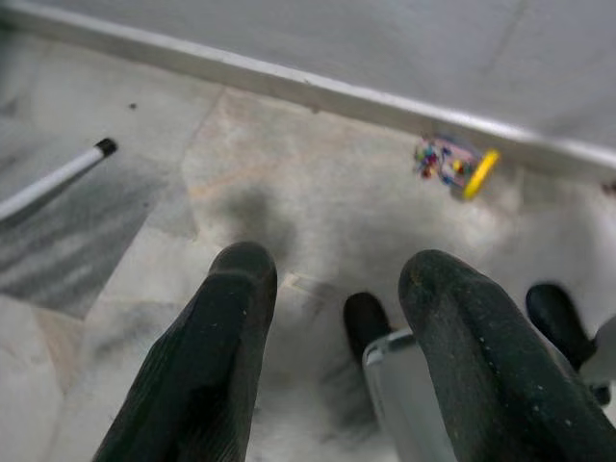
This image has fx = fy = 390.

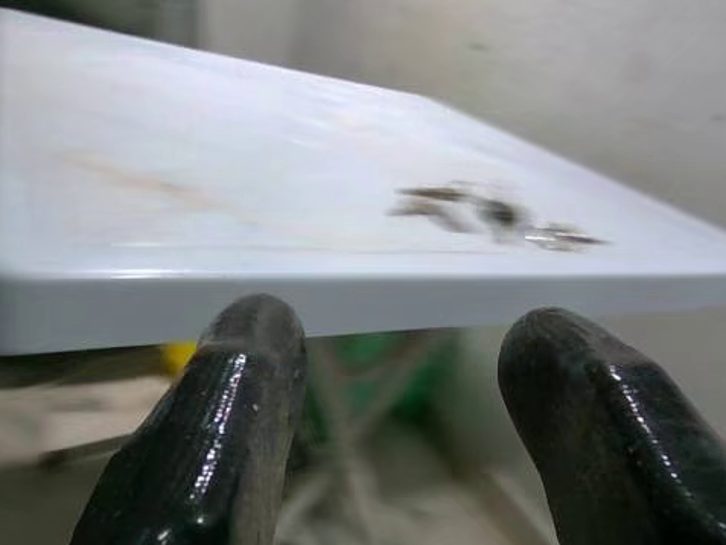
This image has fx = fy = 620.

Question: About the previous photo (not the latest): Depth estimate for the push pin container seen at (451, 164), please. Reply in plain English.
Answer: I'd estimate 0.656 metres.

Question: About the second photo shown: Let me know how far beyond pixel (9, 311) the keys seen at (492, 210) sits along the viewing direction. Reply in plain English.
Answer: 0.262 metres more distance.

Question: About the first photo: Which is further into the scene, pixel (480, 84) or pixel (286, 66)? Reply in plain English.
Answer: Pixel (286, 66) is deeper.

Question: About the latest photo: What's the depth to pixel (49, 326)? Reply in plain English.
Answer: It's roughly 0.269 metres from the lens.

